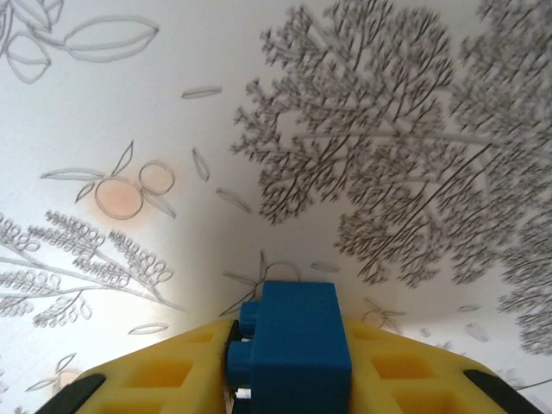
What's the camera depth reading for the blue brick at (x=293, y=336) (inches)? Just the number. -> 3
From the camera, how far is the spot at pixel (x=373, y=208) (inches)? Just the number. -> 3
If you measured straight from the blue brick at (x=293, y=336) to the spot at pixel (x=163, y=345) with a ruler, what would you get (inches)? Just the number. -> 1
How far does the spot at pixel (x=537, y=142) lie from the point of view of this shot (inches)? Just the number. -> 3
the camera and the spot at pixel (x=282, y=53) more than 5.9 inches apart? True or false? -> False.
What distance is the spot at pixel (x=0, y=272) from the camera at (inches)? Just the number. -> 3
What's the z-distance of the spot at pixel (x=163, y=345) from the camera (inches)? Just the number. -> 3
